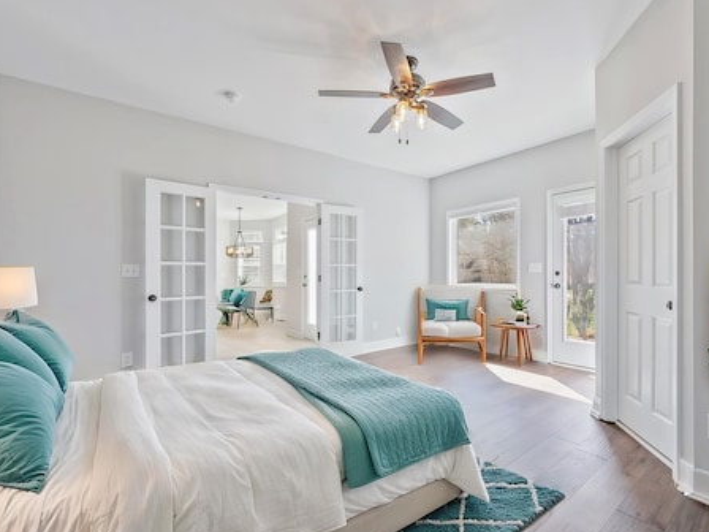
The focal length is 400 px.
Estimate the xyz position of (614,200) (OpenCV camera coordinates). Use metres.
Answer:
(1.95, -0.49, 2.77)

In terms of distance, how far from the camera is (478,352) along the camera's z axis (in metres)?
5.34

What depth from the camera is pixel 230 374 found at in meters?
2.32

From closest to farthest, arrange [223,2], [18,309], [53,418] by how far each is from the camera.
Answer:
1. [53,418]
2. [223,2]
3. [18,309]

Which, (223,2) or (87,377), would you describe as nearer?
(223,2)

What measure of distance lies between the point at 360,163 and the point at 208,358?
122 inches

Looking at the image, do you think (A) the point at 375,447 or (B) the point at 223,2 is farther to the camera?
(B) the point at 223,2

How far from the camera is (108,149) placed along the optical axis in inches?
151

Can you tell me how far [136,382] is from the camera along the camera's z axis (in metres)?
2.18

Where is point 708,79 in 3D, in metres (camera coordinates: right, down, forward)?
(1.77, -0.93, 1.82)

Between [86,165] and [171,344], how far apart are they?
69.1 inches

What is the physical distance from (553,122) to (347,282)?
3.12m

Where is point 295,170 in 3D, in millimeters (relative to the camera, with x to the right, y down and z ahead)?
(-683, -1157, 4954)

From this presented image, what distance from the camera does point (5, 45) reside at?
2978mm

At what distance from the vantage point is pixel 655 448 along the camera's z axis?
88.9 inches

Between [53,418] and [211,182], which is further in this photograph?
[211,182]

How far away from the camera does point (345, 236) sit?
17.8ft

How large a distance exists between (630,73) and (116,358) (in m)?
4.66

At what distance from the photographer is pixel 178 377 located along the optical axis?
2.28 m

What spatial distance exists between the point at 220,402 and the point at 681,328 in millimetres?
2349

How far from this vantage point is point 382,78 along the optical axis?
124 inches

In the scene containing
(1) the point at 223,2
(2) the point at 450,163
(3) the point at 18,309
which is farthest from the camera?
(2) the point at 450,163

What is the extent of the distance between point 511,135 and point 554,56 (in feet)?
5.43
